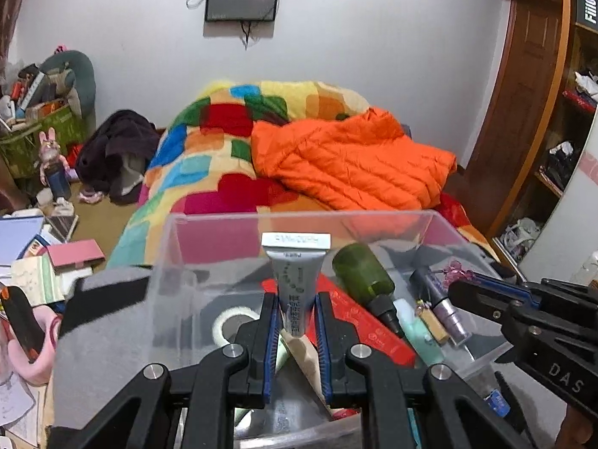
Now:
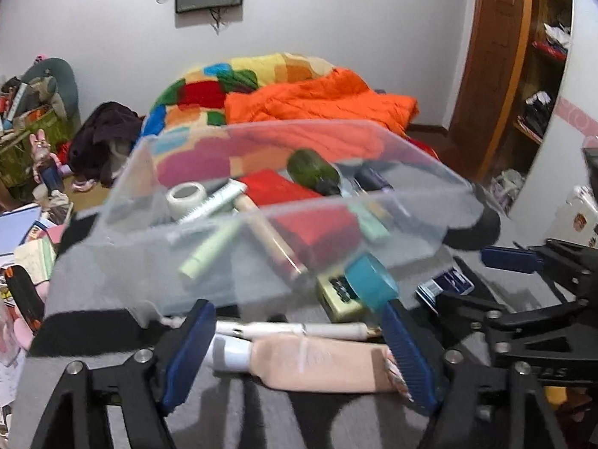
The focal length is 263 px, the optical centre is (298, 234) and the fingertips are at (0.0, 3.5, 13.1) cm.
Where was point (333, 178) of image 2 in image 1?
[389, 291]
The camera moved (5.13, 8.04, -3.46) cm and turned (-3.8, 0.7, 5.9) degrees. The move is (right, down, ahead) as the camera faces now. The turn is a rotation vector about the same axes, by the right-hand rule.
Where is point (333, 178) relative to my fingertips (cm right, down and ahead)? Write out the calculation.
Match in image 1: (389, 291)
Lens distortion: small
With the camera's turn undone = (389, 291) rotated by (3.8, -0.7, -5.9) degrees = (389, 264)
Parallax in y = 264 − 178 = 86 px
Pixels from centre = 264 − 234 = 30 px
Depth = (focal length × move down − pixels from centre × move ahead) ÷ parallax = (263 × 8.04 − 30 × (-3.46)) ÷ 86 = (2114.52 − (-103.8)) ÷ 86 = 2218.32 ÷ 86 = 25.8 cm
Right of the camera ≈ 3.5 cm
Down from the camera ≈ -5.6 cm
From the fingertips = (right, down, depth) − fingertips = (3.5, -5.6, 25.8) − (0.0, 3.5, 13.1) = (3.5, -9.1, 12.7) cm
Would closing now pinch that exact spot? no
